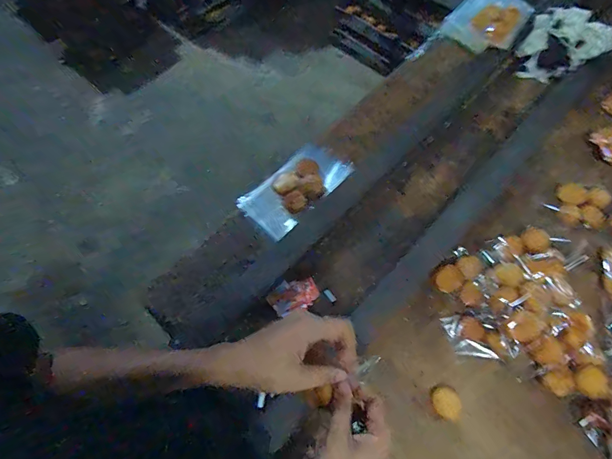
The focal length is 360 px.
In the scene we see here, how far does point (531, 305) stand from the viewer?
573 mm

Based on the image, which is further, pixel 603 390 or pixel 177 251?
pixel 177 251

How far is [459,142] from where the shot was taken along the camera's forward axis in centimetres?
79.4

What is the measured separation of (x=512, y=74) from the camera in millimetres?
865

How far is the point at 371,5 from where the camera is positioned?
162.0cm

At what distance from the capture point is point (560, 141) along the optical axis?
31.23 inches

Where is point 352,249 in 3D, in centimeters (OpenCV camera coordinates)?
(9.1, 3.8, 70.2)

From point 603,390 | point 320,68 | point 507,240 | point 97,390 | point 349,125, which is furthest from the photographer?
point 320,68

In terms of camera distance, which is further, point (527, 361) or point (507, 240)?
point (507, 240)

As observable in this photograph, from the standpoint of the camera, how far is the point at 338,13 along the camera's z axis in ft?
5.45

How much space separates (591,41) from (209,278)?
1.04 metres

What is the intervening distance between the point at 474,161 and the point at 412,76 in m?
0.26

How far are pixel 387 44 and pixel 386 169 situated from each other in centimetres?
128.3

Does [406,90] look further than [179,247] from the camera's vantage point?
Yes

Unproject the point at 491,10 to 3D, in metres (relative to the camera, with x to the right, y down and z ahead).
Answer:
(0.461, -0.543, 0.868)

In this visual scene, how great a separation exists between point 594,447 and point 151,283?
81.0 centimetres

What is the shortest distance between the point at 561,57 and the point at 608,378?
73.6 cm

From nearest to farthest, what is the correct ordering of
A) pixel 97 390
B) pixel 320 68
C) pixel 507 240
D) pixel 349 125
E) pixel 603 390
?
pixel 97 390, pixel 603 390, pixel 507 240, pixel 349 125, pixel 320 68

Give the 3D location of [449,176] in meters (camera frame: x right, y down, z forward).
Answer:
(0.307, -0.114, 0.754)

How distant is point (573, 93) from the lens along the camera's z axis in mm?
827

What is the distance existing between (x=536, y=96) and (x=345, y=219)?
587mm

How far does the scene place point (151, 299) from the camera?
26.94 inches

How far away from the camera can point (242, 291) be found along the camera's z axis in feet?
2.32
